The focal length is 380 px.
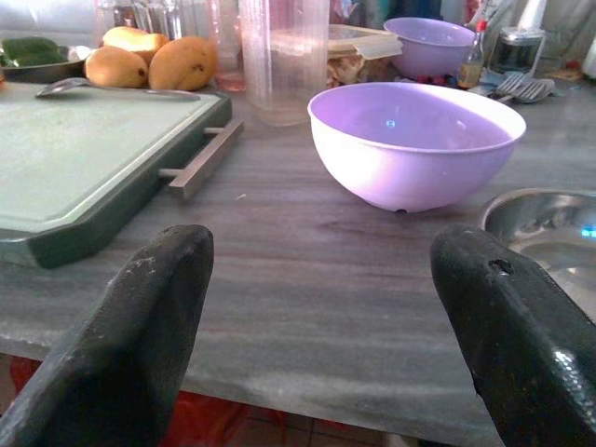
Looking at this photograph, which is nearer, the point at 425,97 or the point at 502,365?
the point at 502,365

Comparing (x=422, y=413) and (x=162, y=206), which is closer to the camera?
(x=422, y=413)

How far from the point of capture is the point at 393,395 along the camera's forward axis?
15.0 cm

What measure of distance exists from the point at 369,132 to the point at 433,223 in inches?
3.67

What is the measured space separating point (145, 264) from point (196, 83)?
0.468 m

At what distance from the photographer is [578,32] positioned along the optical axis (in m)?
0.586

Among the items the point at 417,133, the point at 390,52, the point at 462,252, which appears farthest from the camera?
the point at 390,52

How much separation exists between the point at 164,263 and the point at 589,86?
0.664 meters

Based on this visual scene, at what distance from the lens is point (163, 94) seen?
1.366ft

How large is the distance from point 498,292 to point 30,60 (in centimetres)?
64.2

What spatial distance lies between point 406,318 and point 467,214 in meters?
0.108

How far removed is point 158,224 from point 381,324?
15.5 cm

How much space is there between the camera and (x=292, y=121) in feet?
1.293

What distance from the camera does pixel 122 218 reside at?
0.794ft

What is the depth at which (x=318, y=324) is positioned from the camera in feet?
0.588

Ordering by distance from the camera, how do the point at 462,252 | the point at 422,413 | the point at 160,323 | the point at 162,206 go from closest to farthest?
1. the point at 160,323
2. the point at 462,252
3. the point at 422,413
4. the point at 162,206

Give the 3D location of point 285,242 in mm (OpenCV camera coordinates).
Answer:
(-9, 12, 230)

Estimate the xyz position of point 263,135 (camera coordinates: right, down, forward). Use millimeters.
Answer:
(-37, -86, 373)

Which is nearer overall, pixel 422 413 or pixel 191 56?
pixel 422 413

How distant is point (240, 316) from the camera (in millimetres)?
184

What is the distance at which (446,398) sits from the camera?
14.9 cm

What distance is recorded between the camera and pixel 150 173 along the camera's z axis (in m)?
0.271

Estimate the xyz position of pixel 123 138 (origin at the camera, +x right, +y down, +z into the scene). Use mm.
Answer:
(-150, -71, 317)
